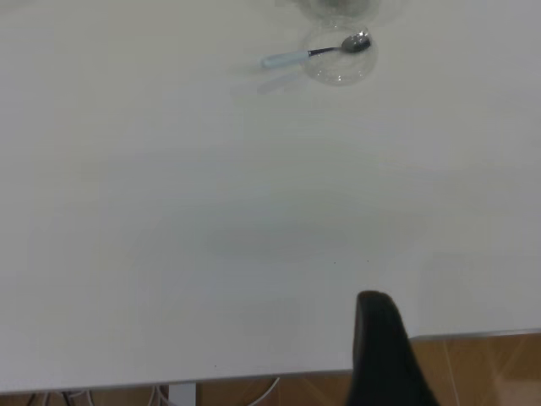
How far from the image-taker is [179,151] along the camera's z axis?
1.770 feet

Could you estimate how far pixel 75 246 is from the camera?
0.495m

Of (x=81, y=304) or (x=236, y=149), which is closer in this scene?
(x=81, y=304)

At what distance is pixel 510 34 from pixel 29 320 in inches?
23.26

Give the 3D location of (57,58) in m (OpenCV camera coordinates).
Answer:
(-0.248, -0.170, 0.592)

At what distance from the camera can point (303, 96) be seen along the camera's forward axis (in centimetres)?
56.9

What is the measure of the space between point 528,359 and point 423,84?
0.947 m

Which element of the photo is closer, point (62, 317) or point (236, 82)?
point (62, 317)

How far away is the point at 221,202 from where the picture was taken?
51.4cm

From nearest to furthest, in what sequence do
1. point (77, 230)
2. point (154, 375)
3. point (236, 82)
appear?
point (154, 375), point (77, 230), point (236, 82)

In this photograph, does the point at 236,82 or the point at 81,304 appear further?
the point at 236,82

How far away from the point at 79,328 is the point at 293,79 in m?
0.337

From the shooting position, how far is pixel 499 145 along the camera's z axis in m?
0.539

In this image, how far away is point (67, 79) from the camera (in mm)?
580

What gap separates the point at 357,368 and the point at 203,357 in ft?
1.253

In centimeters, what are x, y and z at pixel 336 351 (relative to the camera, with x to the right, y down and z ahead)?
(5.2, 12.4, 45.2)

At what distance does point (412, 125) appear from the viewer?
0.551 m

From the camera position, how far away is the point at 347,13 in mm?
618

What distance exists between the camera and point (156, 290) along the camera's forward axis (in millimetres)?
476

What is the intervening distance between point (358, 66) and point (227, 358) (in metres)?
0.347

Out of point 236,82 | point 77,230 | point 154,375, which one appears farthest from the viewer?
point 236,82

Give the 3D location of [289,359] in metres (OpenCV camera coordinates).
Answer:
(0.011, 0.131, 0.449)

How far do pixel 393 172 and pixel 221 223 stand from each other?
0.181 metres
